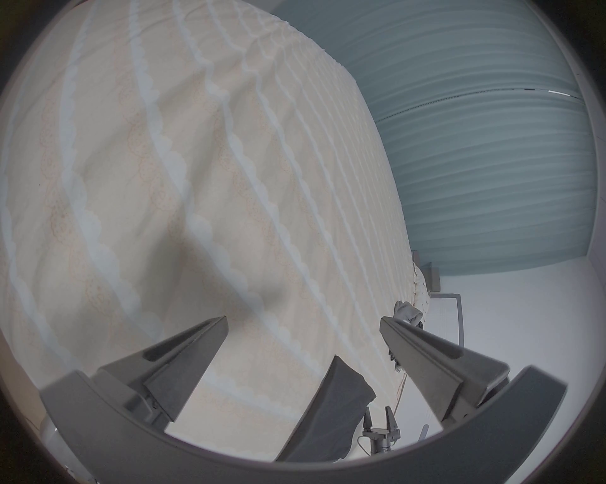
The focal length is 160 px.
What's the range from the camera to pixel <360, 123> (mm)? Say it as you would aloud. five hundred sixty-six millimetres
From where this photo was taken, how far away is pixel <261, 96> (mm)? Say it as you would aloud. one hundred seventy-six millimetres
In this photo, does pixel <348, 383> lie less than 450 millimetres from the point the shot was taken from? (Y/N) Y
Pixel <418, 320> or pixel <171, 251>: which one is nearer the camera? pixel <171, 251>
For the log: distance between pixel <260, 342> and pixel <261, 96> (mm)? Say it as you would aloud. three hundred six millimetres
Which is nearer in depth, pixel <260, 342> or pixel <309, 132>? pixel <260, 342>
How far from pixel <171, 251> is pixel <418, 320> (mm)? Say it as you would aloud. eight hundred twenty-eight millimetres
